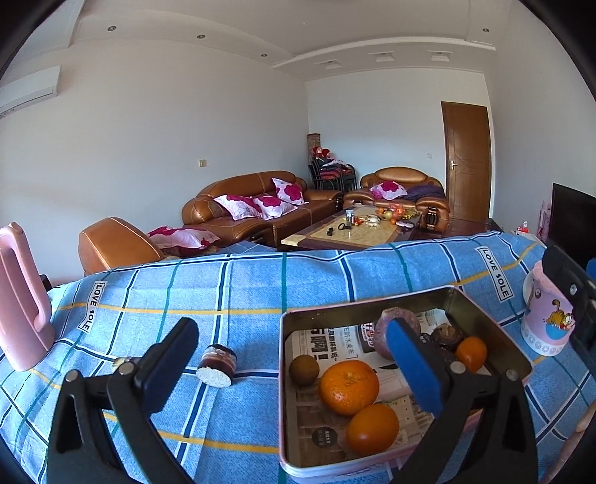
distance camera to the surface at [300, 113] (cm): 381.2
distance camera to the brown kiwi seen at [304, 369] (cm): 17.6
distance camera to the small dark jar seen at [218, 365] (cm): 17.4
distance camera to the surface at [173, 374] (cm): 7.5
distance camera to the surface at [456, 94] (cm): 239.5
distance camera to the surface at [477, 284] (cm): 23.6
